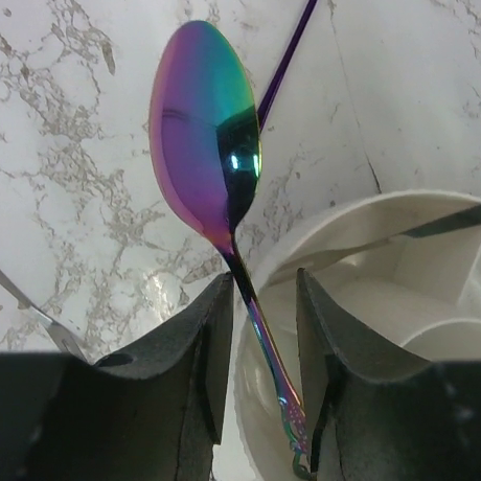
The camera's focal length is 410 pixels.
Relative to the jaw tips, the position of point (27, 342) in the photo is lower.
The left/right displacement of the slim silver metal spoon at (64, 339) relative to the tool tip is 11.8 centimeters left.
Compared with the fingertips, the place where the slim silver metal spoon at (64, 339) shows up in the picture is lower.
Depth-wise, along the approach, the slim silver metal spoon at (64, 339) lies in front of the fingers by 2.3 centimeters.
